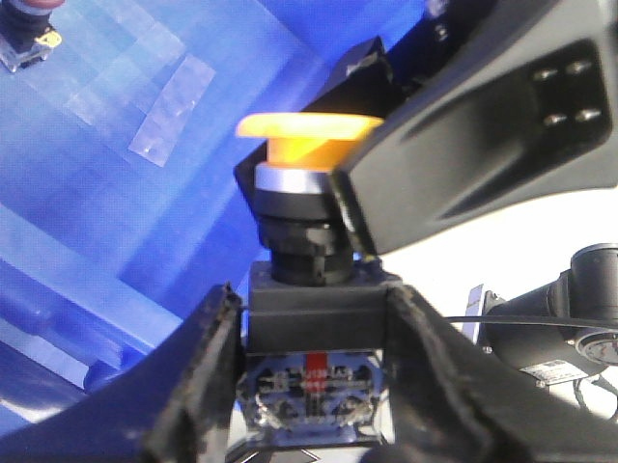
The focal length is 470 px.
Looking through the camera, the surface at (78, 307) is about 0.163 meters away.
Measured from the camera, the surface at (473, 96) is 0.103 meters away.
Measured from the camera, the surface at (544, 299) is 0.438 meters away.
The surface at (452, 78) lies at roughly 0.102 meters from the camera.
